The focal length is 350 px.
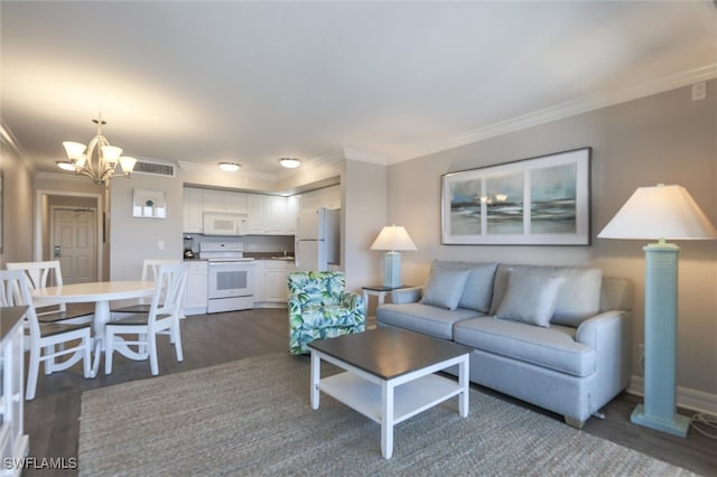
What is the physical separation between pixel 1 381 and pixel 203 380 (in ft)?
4.83

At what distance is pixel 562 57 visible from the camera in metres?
2.30

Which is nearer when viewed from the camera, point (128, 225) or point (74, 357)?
point (74, 357)

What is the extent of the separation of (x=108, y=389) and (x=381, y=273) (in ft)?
10.6

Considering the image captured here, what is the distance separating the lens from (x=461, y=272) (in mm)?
3438

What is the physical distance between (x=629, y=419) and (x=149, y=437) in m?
2.95

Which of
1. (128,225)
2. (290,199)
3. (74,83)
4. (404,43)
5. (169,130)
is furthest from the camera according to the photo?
(290,199)

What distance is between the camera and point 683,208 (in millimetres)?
2057

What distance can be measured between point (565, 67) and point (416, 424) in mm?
2600

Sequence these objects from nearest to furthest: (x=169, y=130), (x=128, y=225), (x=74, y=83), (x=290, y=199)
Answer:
(x=74, y=83)
(x=169, y=130)
(x=128, y=225)
(x=290, y=199)

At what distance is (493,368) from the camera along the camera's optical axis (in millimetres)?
2566

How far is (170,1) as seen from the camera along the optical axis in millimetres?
1766

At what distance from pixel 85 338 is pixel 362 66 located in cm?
310

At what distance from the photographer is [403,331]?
2736mm

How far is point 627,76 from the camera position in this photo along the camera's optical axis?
2.56 m

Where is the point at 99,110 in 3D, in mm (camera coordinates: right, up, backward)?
(-2356, 1165, -3180)

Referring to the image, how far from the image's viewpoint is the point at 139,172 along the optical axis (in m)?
5.07

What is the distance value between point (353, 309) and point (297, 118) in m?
1.98

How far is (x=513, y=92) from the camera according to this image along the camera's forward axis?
112 inches

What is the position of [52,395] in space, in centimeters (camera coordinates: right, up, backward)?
(-224, -115, -256)

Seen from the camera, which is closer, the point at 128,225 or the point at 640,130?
the point at 640,130

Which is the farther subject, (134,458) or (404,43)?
(404,43)

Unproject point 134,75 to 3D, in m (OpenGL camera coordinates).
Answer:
(-1.63, 1.19, -2.54)
